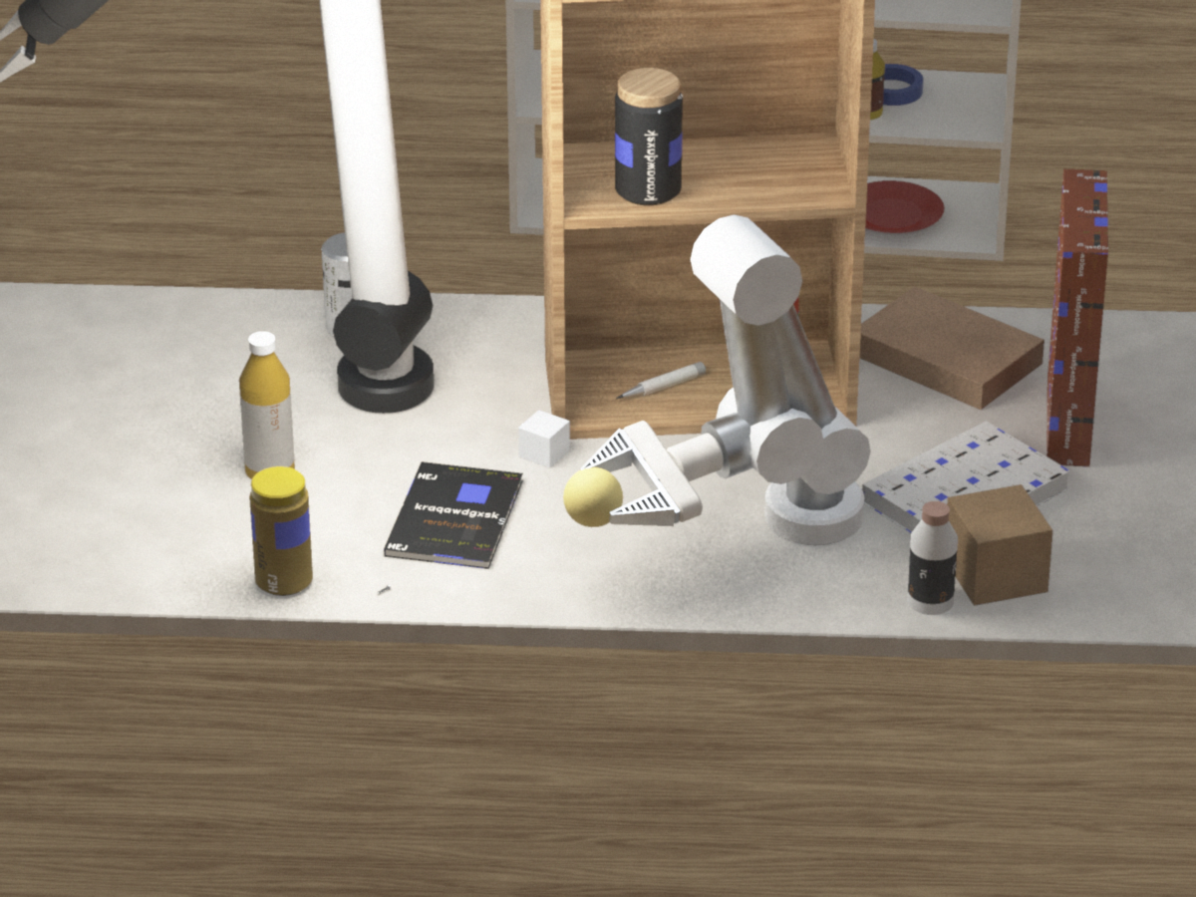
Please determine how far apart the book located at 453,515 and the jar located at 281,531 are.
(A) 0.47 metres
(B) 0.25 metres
(B)
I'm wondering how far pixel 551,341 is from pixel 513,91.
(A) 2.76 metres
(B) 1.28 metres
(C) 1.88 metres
(C)
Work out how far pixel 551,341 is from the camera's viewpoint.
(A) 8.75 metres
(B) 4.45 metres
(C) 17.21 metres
(B)
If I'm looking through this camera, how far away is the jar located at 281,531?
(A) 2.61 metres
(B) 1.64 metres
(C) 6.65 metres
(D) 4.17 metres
(D)
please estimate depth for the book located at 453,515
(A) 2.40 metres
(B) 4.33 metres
(B)
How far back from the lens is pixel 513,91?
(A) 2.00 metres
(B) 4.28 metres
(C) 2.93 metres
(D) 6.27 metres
(D)
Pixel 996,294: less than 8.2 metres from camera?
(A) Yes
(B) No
(A)
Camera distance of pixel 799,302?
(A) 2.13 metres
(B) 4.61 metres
(B)
